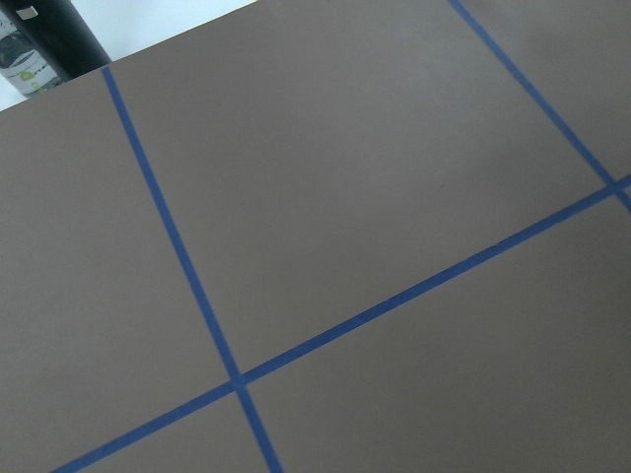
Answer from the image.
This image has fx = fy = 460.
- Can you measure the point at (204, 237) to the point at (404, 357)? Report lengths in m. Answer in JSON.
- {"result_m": 0.218}
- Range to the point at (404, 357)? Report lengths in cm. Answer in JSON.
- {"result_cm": 39.7}
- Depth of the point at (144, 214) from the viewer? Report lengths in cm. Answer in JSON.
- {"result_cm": 46.0}
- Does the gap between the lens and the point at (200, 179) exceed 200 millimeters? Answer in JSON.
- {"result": true}
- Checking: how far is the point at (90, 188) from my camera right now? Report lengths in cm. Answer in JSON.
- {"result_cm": 47.4}
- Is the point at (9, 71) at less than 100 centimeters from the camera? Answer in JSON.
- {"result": true}
